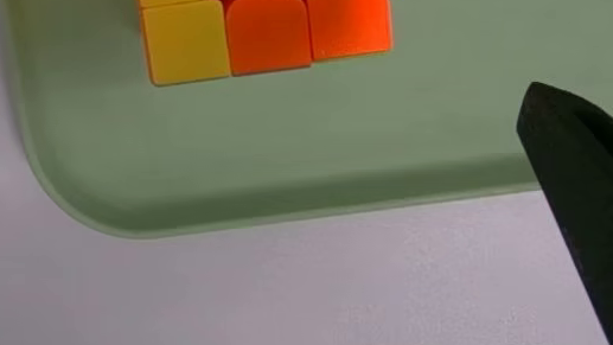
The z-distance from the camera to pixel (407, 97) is 240 mm.
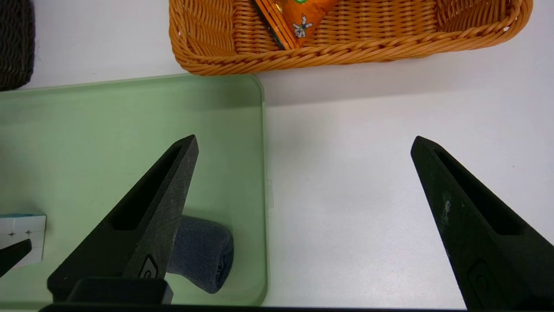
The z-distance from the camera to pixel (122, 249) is 64 mm.
